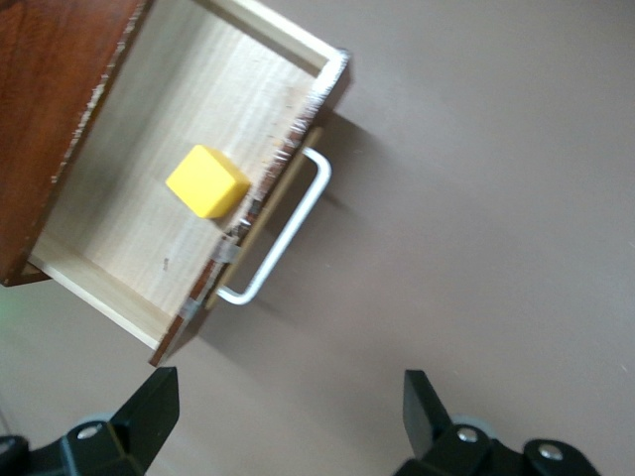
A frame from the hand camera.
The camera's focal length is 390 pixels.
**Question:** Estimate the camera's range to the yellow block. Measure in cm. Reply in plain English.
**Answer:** 34.5cm.

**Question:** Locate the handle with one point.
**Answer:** (291, 227)

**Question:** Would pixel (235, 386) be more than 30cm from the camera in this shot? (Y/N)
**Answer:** Y

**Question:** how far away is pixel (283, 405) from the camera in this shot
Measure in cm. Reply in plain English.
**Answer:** I'd say 52.6cm.

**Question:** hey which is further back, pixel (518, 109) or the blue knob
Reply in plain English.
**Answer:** I can't answer that: there isn't a blue knob in the photo.

